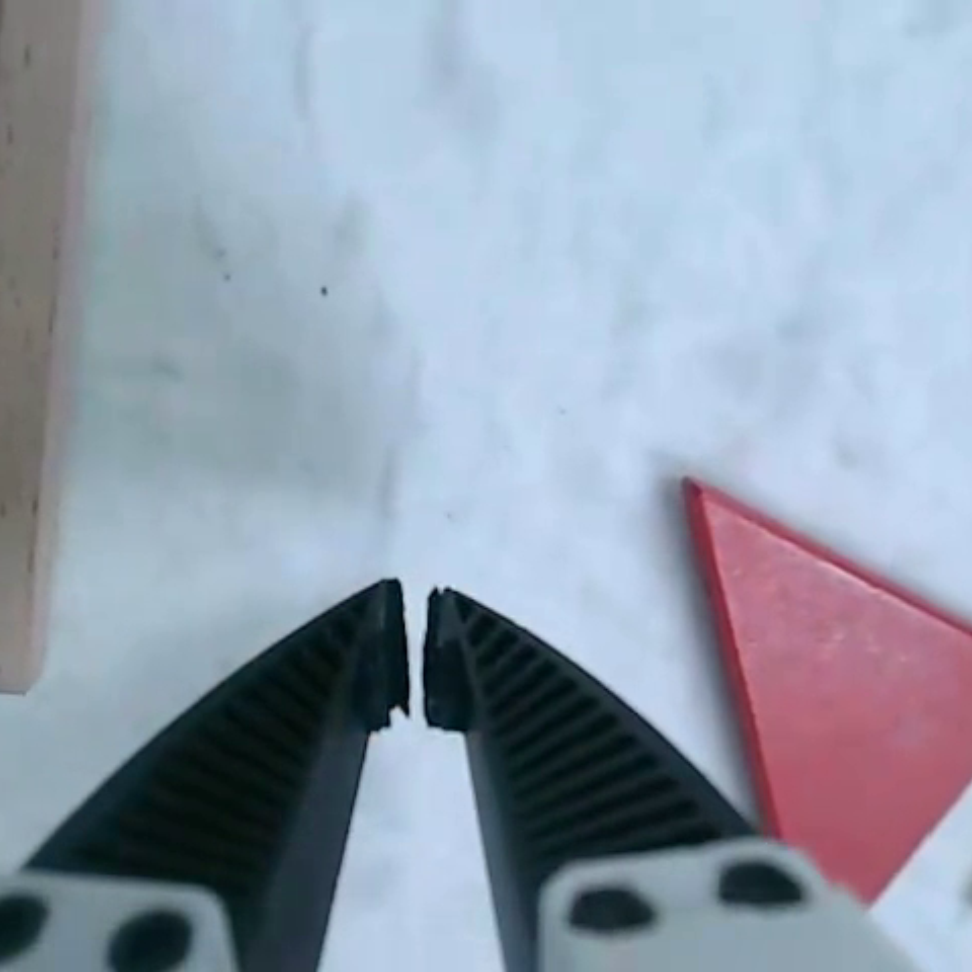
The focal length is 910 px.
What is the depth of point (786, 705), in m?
0.146
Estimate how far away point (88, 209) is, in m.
0.127
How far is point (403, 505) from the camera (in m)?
0.144
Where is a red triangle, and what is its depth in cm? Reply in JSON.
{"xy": [849, 679], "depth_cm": 14.5}
